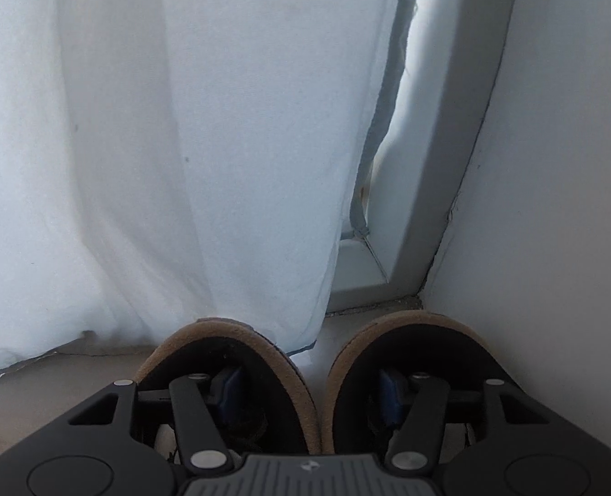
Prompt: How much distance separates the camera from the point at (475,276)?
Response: about 0.169 m

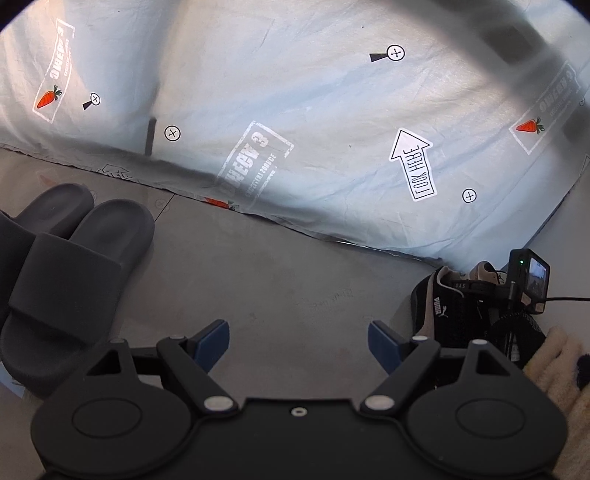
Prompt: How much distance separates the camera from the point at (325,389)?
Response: about 0.276 m

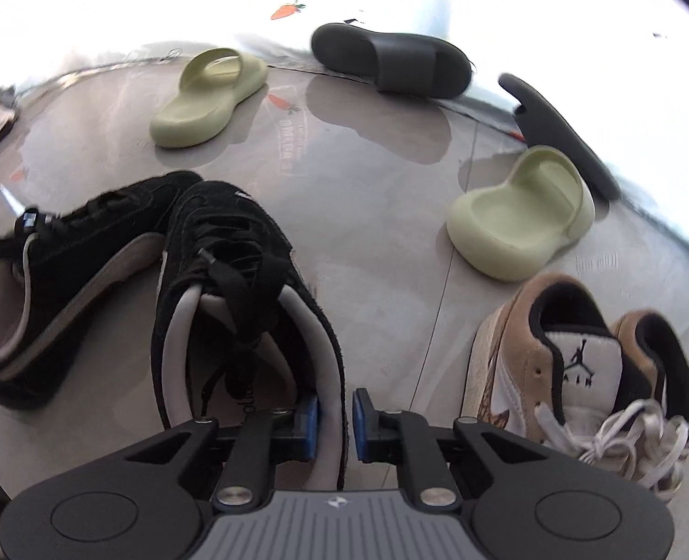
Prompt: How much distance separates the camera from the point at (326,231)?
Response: about 0.288 m

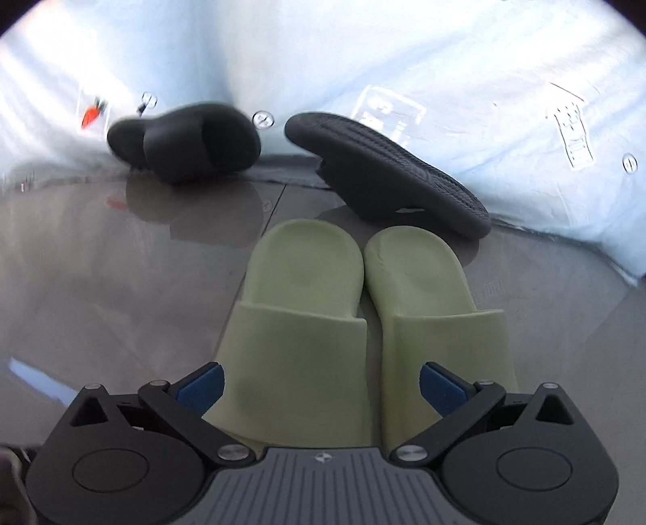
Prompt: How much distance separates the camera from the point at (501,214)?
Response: about 0.368 m

